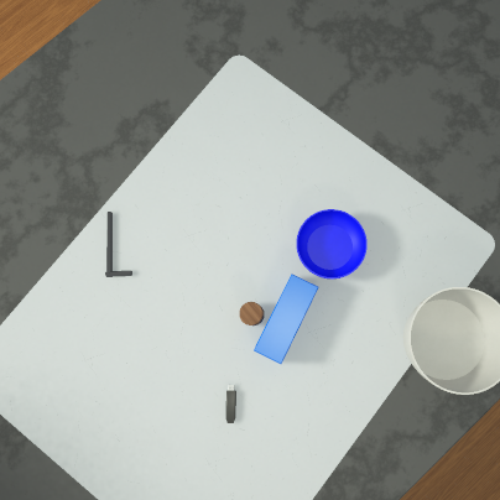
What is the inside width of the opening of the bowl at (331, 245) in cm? 8
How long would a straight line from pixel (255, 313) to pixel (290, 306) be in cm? 4
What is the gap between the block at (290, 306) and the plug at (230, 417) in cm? 5
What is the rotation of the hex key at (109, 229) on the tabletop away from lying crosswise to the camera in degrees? 88
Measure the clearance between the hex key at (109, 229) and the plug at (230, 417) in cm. 19
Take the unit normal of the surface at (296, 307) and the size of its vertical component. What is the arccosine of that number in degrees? 0
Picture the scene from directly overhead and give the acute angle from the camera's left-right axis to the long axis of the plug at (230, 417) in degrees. 88
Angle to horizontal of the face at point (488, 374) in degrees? 82
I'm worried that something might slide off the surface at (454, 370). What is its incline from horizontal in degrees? 1
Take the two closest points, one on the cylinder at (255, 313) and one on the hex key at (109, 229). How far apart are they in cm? 15
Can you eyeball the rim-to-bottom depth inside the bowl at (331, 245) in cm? 2
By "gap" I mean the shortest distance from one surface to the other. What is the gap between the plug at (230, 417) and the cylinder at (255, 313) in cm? 8
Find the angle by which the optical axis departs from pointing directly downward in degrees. 12
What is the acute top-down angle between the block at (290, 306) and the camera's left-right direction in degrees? 63
